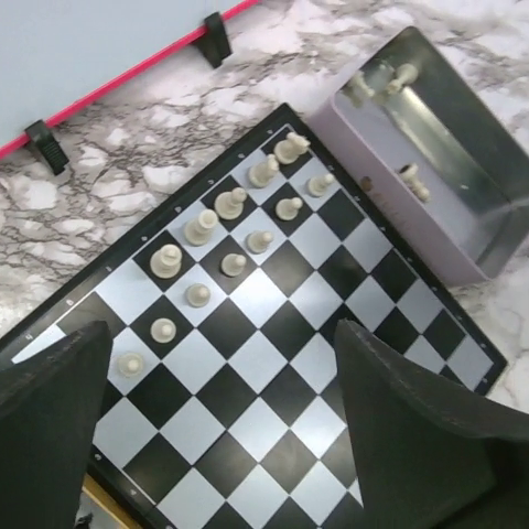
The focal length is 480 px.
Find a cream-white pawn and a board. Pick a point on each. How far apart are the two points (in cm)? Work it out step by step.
Cream-white pawn: pixel (290, 204), depth: about 34.0 cm
Board: pixel (222, 452), depth: about 31.7 cm
Offset in the image plane: about 17.4 cm
Depth offset = 34.0 - 31.7 = 2.3 cm
Distance = sqrt(offset in the image plane^2 + depth offset^2) = sqrt(17.4^2 + 2.3^2) = 17.6 cm
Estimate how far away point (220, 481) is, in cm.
31.4
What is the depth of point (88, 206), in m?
0.332
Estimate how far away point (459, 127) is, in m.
0.418
